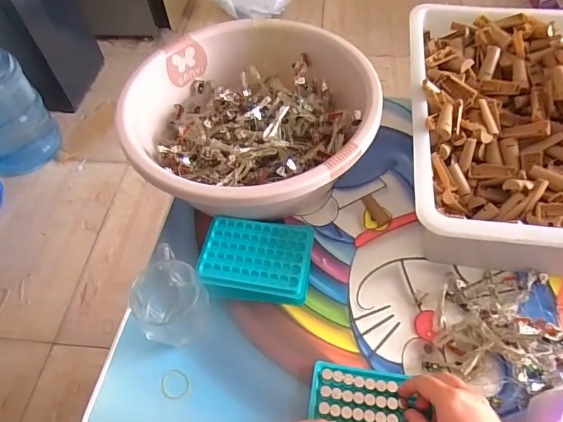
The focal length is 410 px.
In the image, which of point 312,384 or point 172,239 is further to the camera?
point 172,239

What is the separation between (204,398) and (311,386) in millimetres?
115

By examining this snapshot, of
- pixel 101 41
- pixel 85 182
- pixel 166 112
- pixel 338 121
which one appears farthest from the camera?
pixel 101 41

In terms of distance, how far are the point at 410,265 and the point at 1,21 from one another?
1.331 metres

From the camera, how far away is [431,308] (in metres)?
0.485

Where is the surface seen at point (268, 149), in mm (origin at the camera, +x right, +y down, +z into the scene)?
(-17, -80, 535)

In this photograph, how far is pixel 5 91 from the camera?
116.4 centimetres

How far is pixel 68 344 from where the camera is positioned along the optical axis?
1005 mm

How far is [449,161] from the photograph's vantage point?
0.496 m

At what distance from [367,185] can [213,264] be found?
255 mm

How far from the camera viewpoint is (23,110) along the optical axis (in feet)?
4.052

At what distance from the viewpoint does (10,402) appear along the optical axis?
931 millimetres

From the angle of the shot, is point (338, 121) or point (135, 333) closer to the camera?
point (135, 333)

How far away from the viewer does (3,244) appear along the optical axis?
3.804 ft

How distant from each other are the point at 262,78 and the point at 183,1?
1.329 m

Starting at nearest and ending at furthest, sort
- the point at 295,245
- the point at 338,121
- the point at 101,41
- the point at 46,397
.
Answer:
the point at 295,245
the point at 338,121
the point at 46,397
the point at 101,41

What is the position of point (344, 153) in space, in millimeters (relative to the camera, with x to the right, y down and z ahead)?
(71, -65, 467)

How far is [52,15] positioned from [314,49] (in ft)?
4.823

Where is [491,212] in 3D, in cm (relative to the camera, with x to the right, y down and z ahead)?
(23.2, 0.2, 45.7)

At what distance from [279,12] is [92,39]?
2.500ft

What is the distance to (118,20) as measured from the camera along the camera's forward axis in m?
1.619

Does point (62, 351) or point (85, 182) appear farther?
point (85, 182)

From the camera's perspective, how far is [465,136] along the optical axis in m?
0.482
